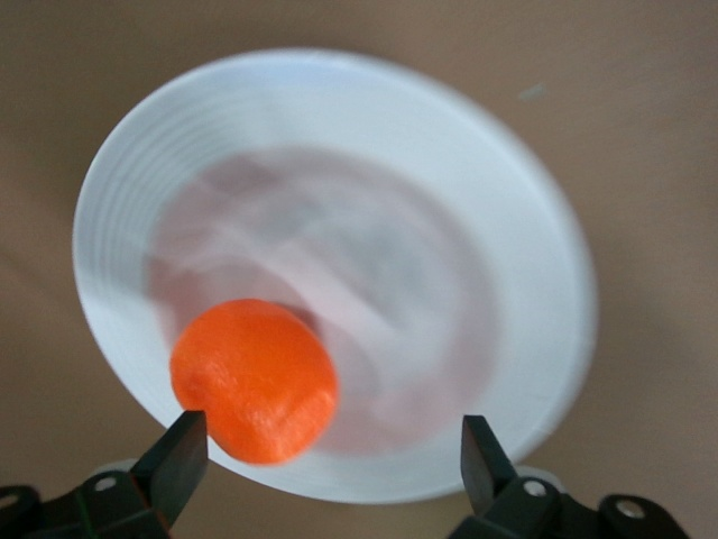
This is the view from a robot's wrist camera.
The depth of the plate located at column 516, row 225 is 16 centimeters.
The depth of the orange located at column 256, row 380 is 17 centimeters.
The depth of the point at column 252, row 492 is 29 centimeters.
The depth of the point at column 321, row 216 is 18 centimeters.
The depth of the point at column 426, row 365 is 21 centimeters.
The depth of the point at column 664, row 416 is 21 centimeters.
